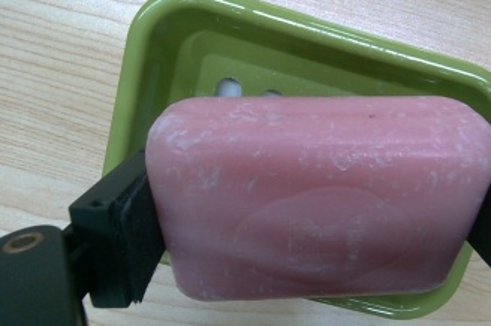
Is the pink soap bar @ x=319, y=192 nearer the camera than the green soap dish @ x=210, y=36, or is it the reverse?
The pink soap bar

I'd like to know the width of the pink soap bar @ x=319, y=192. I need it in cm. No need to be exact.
5 cm

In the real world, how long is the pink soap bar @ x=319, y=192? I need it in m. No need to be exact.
0.07 m

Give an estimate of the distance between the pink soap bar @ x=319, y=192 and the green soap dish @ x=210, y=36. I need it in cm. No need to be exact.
8 cm

